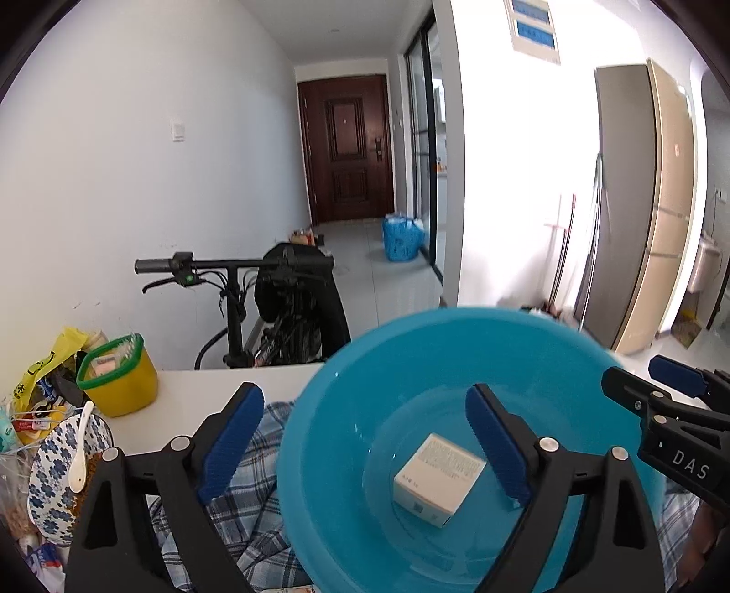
farther from viewpoint point (274, 451) vs point (497, 206):
Point (497, 206)
measured depth of point (189, 451):
0.063 meters
point (343, 167) observed depth:
3.590 meters
more remote of point (414, 399) and point (175, 311):
Point (175, 311)
measured distance point (343, 167) to point (189, 451):
4.071 meters
depth at point (471, 329):
0.309 meters
